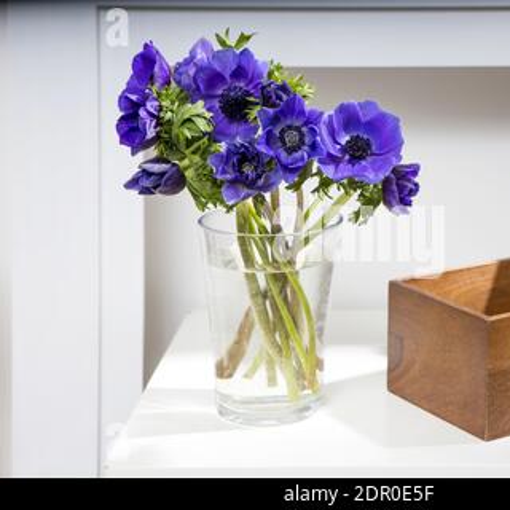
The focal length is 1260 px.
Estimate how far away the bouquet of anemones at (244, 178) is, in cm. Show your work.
Endpoints: (251, 33), (251, 422)
Actual size ≈ 27.4 cm
Size in the image = 422 - 33 = 389 px
Distance from the camera = focal length · actual size / size in the image = 1260 · 27.4 / 389 = 88.8 cm
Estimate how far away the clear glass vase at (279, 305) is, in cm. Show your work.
Endpoints: (232, 215), (233, 422)
Actual size ≈ 16.0 cm
Size in the image = √((233 - 232)² + (422 - 215)²) = 207 px
Distance from the camera = focal length · actual size / size in the image = 1260 · 16.0 / 207 = 97.4 cm
